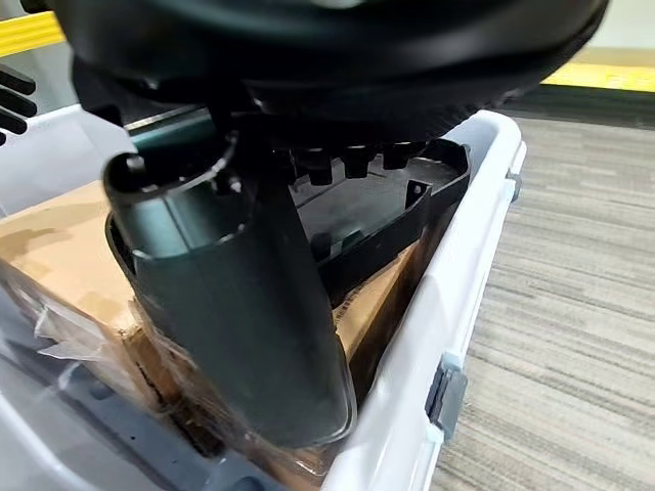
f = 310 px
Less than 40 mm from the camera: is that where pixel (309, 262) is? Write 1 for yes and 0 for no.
0
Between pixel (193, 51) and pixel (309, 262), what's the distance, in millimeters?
~48 mm
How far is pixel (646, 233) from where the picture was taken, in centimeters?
Maybe 84.0 cm.
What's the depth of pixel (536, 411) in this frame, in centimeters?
It's 54.9 cm away.
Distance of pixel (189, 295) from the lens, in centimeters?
Looks like 6.4 cm.
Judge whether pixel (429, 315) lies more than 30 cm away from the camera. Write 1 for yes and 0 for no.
0
